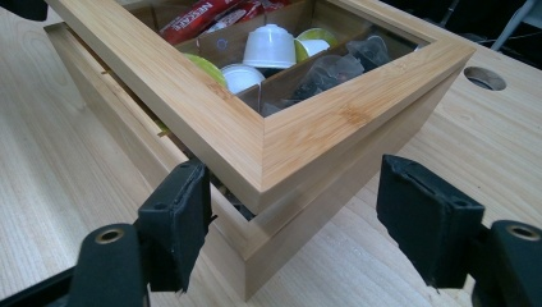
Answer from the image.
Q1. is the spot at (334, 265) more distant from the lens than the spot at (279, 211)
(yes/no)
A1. Yes.

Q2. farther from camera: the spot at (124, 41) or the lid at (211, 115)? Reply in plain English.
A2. I'd go with the spot at (124, 41).

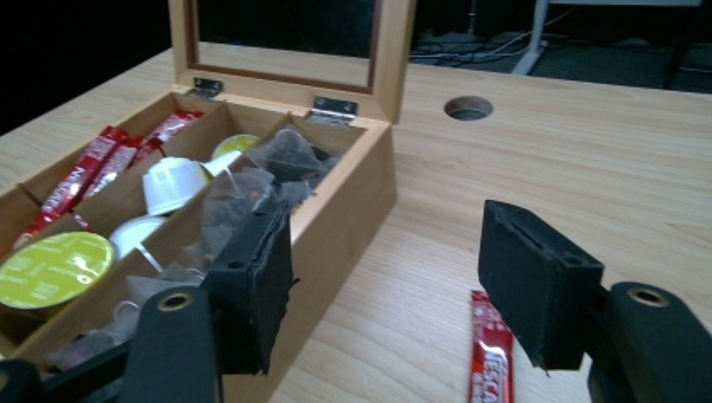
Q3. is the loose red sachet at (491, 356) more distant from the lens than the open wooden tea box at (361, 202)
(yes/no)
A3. No.

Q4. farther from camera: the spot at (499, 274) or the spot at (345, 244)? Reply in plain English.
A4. I'd go with the spot at (345, 244).

